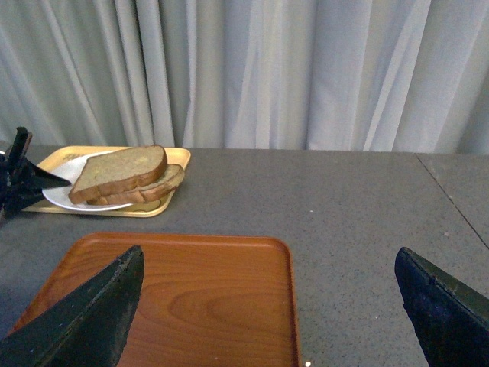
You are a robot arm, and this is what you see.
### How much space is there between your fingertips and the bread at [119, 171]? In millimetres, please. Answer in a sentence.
Right now, the bread at [119, 171] is 432mm from the gripper tips.

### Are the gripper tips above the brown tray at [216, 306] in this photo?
Yes.

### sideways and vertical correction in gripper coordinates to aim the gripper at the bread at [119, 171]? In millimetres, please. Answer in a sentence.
To center the bread at [119, 171] on the tool axis, the gripper moves 206mm left and 149mm down.

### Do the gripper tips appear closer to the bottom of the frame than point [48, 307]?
No.

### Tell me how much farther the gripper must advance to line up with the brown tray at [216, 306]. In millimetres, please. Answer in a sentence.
Moving straight along its axis, the tool tip reaches the level of the brown tray at [216, 306] after 161mm.

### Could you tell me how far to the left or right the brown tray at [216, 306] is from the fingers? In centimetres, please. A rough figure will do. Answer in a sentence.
The arm's lateral step to align the jaws with the brown tray at [216, 306] is 4cm left.

